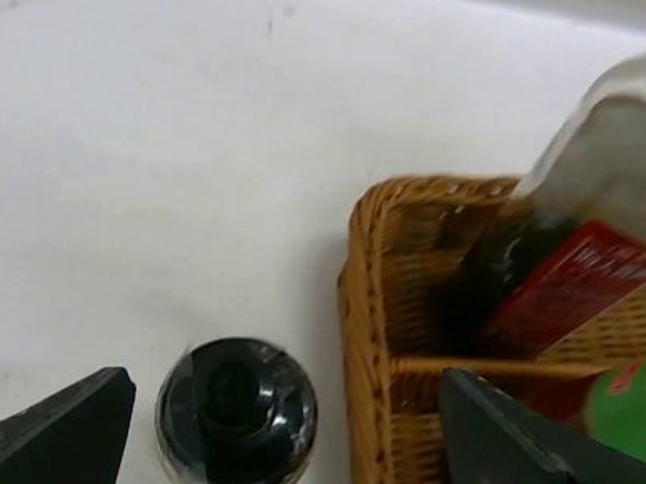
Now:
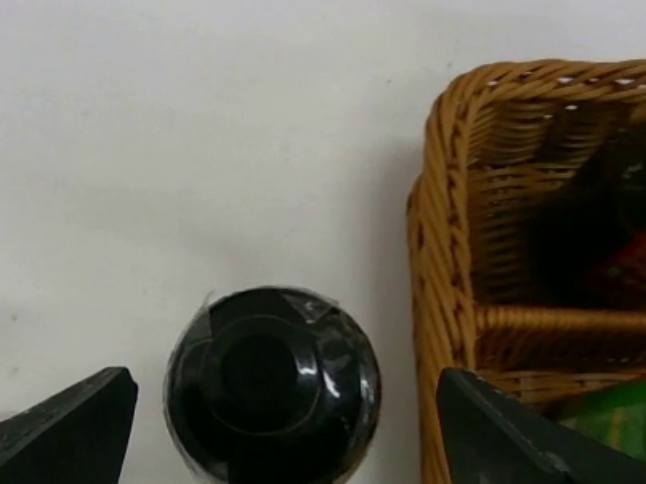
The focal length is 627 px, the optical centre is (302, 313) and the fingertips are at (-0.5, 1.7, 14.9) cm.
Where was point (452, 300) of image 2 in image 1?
[372, 353]
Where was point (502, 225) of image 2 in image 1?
[413, 298]
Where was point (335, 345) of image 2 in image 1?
[284, 378]
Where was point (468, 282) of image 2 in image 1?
[383, 338]
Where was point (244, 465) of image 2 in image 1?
[217, 464]
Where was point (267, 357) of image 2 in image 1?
[240, 377]
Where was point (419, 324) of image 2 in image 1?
[348, 376]
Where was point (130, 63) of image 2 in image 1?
[110, 168]
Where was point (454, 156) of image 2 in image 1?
[371, 245]
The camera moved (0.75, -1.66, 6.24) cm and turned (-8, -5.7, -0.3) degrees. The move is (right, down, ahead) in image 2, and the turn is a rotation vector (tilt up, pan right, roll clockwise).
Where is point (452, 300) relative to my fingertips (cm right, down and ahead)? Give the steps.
Same point in image 1: (372, 353)
Lens distortion: small
With the camera's turn undone = (372, 353) rotated by (8, 5.7, 0.3) degrees = (436, 266)
Parallax in y = 266 - 300 = -34 px
Pixels from centre = 266 - 313 = -47 px
Depth = (focal length × move down - pixels from centre × move ahead) / parallax = (627 × (-1.66) - (-47) × 6.24) / (-34) = (-1040.82 - (-293.28)) / (-34) = -747.54 / (-34) = 22.0 cm
Right of the camera = (x - centre x) × depth / focal length = (452 - 302) × 22.0 / 627 = 5.3 cm
Down from the camera = (y - centre y) × depth / focal length = (300 - 313) × 22.0 / 627 = -0.5 cm
From the fingertips = (right, down, depth) - fingertips = (5.3, -0.5, 22.0) - (-0.5, 1.7, 14.9) = (5.8, -2.2, 7.1) cm
Between the fingers? no
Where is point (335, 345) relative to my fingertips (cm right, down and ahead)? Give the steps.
Same point in image 1: (284, 378)
Lens distortion: small
With the camera's turn undone = (284, 378) rotated by (8, 5.7, 0.3) degrees = (346, 290)
Parallax in y = 290 - 345 = -55 px
Pixels from centre = 290 - 313 = -23 px
Depth = (focal length × move down - pixels from centre × move ahead) / parallax = (627 × (-1.66) - (-23) × 6.24) / (-55) = (-1040.82 - (-143.52)) / (-55) = -897.3 / (-55) = 16.3 cm
Right of the camera = (x - centre x) × depth / focal length = (335 - 302) × 16.3 / 627 = 0.9 cm
Down from the camera = (y - centre y) × depth / focal length = (345 - 313) × 16.3 / 627 = 0.8 cm
From the fingertips = (right, down, depth) - fingertips = (0.9, 0.8, 16.3) - (-0.5, 1.7, 14.9) = (1.4, -0.9, 1.4) cm
Between the fingers? maybe
